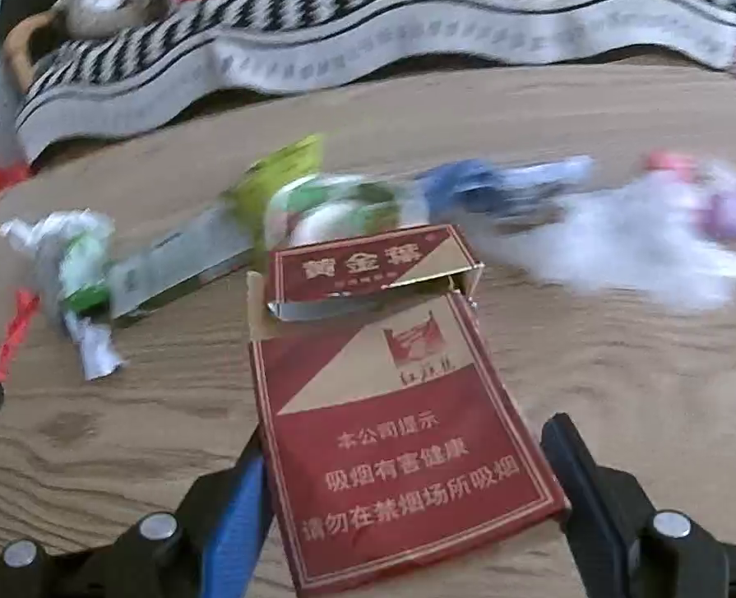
Input: For this image, determine the depth of the point at (509, 246).
Output: Roughly 25.7 cm.
Input: For this image, determine the depth of the point at (50, 272).
Output: Roughly 32.5 cm.
Input: For this image, determine the depth of the point at (459, 361).
Output: Roughly 11.6 cm.
Input: For this image, determine the depth of the point at (313, 382).
Output: Roughly 11.8 cm.
